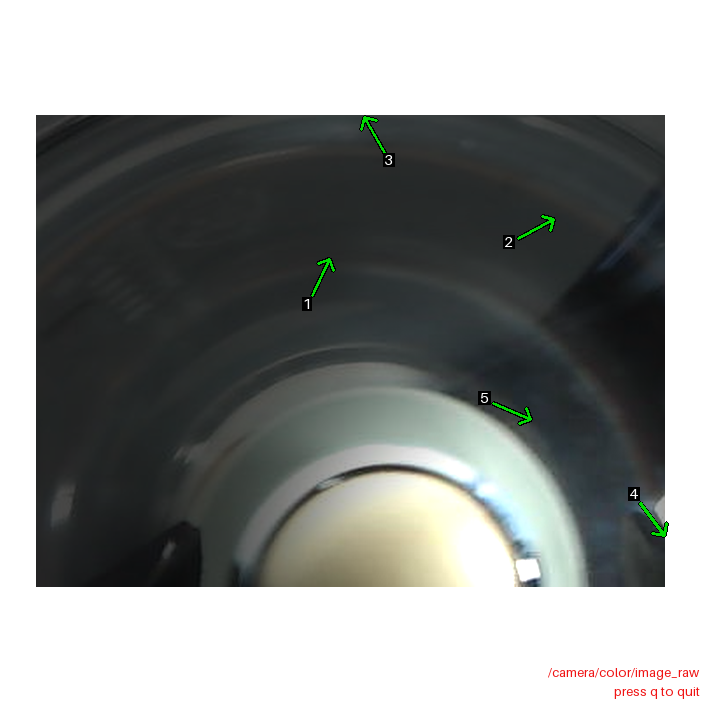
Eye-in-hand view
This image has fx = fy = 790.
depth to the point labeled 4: 4.5 inches
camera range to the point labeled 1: 9.0 inches
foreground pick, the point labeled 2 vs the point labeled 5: the point labeled 2
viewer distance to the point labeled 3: 7.6 inches
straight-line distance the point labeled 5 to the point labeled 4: 5.9 inches
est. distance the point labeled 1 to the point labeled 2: 2.5 inches
